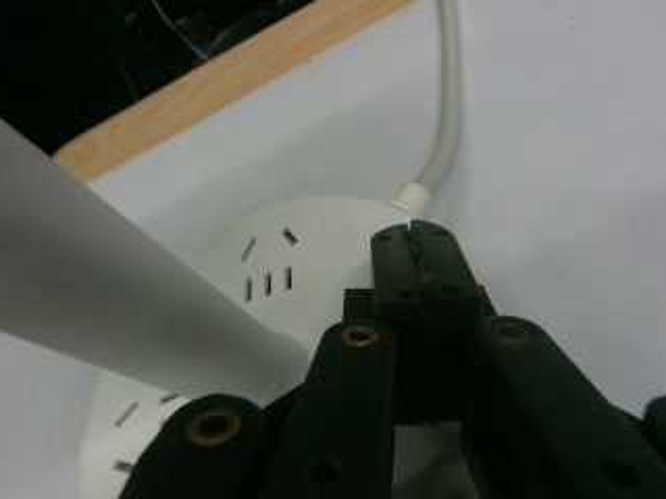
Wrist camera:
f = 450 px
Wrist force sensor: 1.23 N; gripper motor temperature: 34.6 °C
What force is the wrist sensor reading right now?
1.23 N
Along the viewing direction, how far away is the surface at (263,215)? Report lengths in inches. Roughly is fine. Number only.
6
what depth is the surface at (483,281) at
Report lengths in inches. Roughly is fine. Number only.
5
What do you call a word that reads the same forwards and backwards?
It is called a palindrome.
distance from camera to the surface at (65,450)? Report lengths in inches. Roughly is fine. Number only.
7
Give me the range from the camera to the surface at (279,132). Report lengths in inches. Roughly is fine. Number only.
8
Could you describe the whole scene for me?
A round white base with outlet slots sits on a pale tabletop, with a thick white pole rising from it and a light-coloured cable running out from its edge. The black fingers of a gripper reach in from the bottom of the view. Beyond the table's wood-coloured edge, the background is very dark.
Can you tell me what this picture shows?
A black robot gripper is held over a round white base with power outlet slots, a white pole and a cable.
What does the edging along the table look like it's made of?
Light-coloured wood
